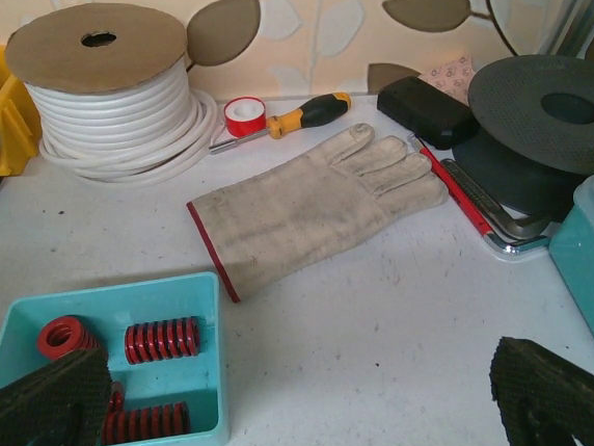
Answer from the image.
> Pick the nearer of the tray @ [114, 293] and the screwdriver @ [296, 114].
The nearer one is the tray.
> What is the true 3D distance from the screwdriver @ [296, 114] to point [334, 154]?
Straight line: 0.076 metres.
> Which one is farther, camera-wise: point [420, 430] or the counter @ [395, 331]?
The counter @ [395, 331] is more distant.
